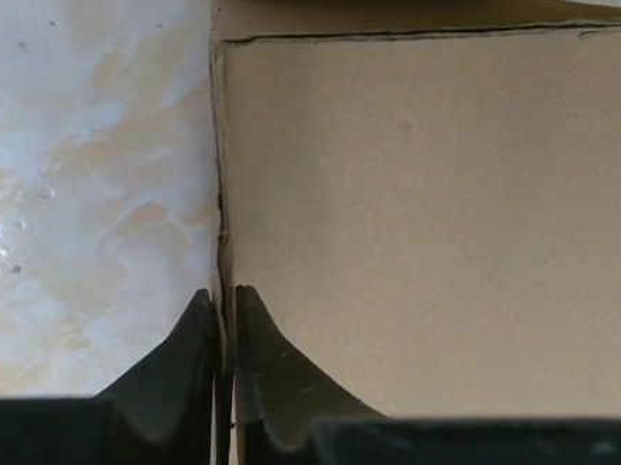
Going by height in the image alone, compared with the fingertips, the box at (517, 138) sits higher.
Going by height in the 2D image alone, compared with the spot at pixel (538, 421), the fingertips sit higher.
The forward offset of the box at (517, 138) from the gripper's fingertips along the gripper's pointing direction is 4 centimetres.
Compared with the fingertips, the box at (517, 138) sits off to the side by 7 centimetres right.
